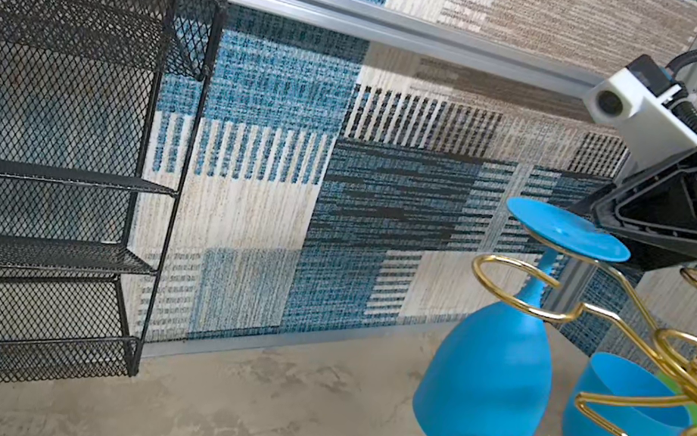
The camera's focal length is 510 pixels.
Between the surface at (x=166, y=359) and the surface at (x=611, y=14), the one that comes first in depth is the surface at (x=166, y=359).
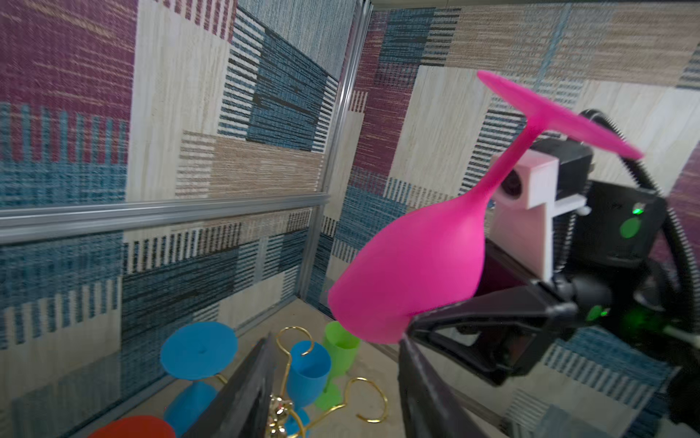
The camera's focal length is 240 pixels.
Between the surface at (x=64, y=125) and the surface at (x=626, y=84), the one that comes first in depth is the surface at (x=64, y=125).
